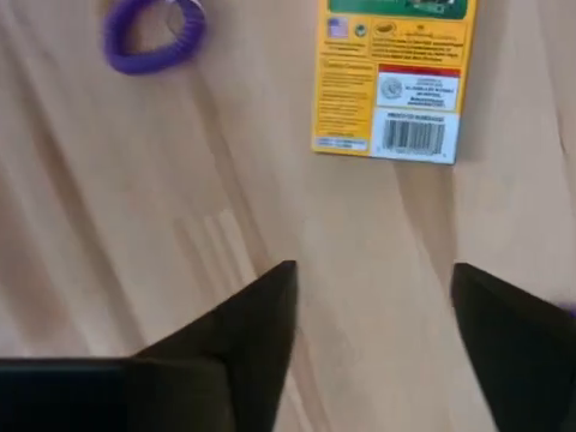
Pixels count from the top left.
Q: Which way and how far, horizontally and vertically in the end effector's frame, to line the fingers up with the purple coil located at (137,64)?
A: 11.5 cm left, then 6.3 cm up
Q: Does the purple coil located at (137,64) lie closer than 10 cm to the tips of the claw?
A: No
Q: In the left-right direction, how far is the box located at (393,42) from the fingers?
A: 1.4 cm right
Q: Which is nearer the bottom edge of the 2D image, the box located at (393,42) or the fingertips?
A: The fingertips
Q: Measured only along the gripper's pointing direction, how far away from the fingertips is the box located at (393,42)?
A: About 10.1 cm
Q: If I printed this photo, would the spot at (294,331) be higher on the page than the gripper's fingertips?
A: No
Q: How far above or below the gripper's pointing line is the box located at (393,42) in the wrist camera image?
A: 7.1 cm up
